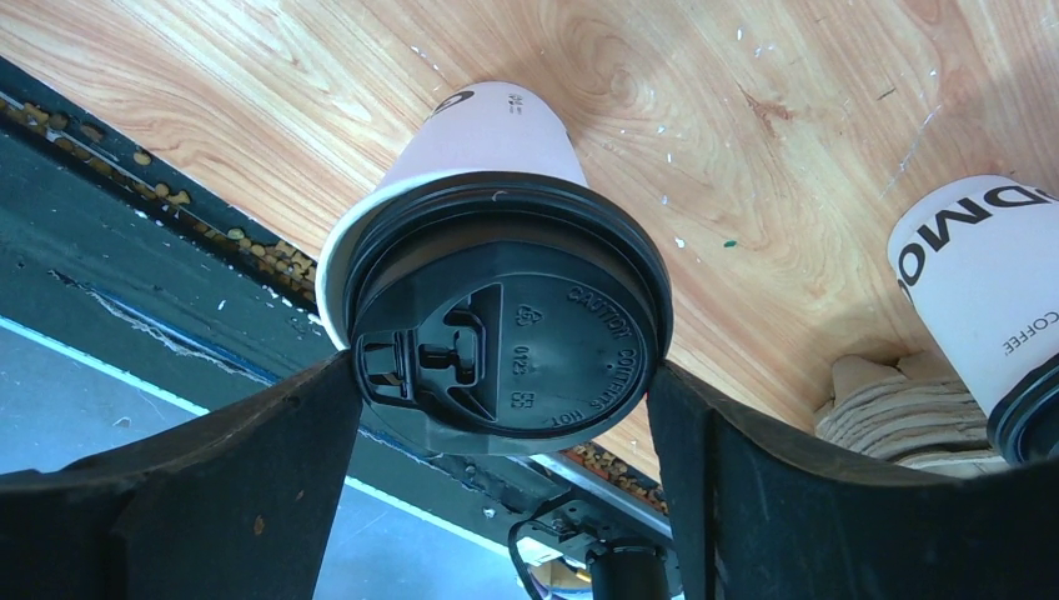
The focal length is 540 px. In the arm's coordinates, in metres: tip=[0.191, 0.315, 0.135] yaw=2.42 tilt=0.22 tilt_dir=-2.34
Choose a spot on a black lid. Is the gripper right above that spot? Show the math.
Black lid: pixel (508, 305)
Going straight down, the gripper lands at: (502, 361)
Error right in the image ≈ 0.003 m
Error up in the image ≈ 0.033 m
Image right, in the arm's axes = (cos(yaw), sin(yaw)) = (cos(2.42), sin(2.42)) = (-0.751, 0.661)
Image up, in the arm's axes = (-sin(yaw), cos(yaw)) = (-0.661, -0.751)
Move = error right × image right + error up × image up = 0.003 × (-0.751, 0.661) + 0.033 × (-0.661, -0.751) = (-0.024, -0.023) m
Goal = tip + move = (0.191, 0.315) + (-0.024, -0.023) = (0.167, 0.292) m
Distance to move = √((-0.024)² + (-0.023)²) = 0.033 m
Lined up (within 0.02 m)? 0.033 ≥ 0.02, so no
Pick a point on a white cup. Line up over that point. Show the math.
White cup: pixel (972, 250)
Going straight down, the gripper lands at: (502, 361)
Error right in the image ≈ 0.187 m
Error up in the image ≈ -0.014 m (measured in the arm's xy plane; from this camera angle, the point appears above the landing spot)
Image right, in the arm's axes = (cos(yaw), sin(yaw)) = (cos(2.42), sin(2.42)) = (-0.751, 0.661)
Image up, in the arm's axes = (-sin(yaw), cos(yaw)) = (-0.661, -0.751)
Move = error right × image right + error up × image up = 0.187 × (-0.751, 0.661) + (-0.014) × (-0.661, -0.751) = (-0.131, 0.134) m
Goal = tip + move = (0.191, 0.315) + (-0.131, 0.134) = (0.060, 0.449) m
Distance to move = √((-0.131)² + 0.134²) = 0.187 m
Lined up before the move (within 0.02 m)? 0.187 ≥ 0.02, so no
